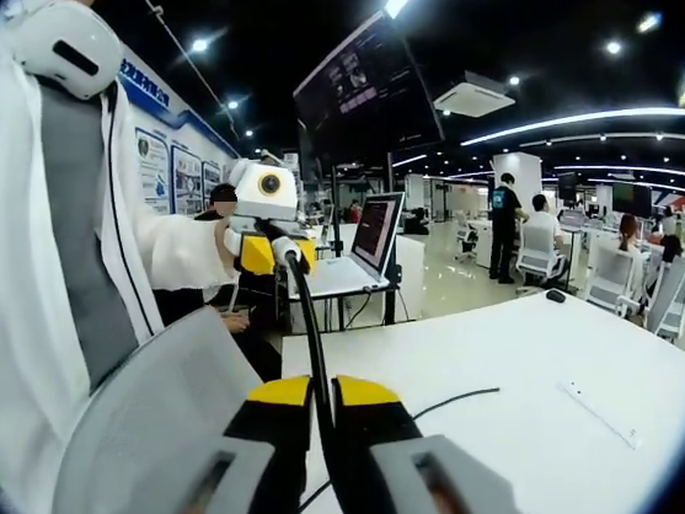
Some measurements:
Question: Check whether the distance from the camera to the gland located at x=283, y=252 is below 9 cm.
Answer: nope

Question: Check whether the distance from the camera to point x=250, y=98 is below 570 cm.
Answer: yep

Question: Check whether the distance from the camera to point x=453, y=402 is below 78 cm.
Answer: yep

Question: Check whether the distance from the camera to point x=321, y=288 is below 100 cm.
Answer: yep

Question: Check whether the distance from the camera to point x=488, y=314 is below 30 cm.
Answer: nope

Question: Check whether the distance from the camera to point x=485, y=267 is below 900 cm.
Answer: yep

